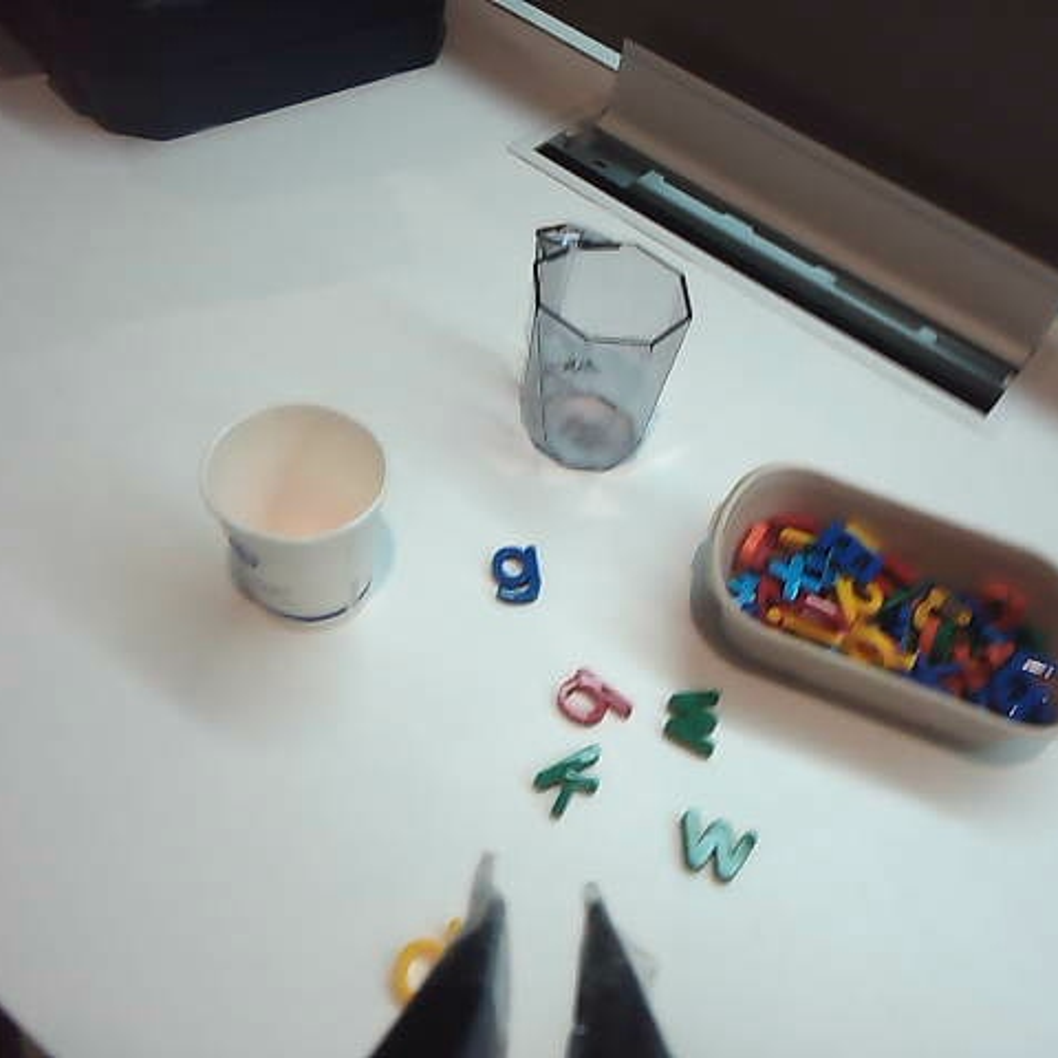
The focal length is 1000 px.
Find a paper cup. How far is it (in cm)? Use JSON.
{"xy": [294, 474], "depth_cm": 45.1}
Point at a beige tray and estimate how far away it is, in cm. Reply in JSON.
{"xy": [944, 552], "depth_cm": 51.3}
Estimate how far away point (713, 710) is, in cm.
46.9
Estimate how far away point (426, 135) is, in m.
0.72
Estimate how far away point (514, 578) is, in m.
0.49
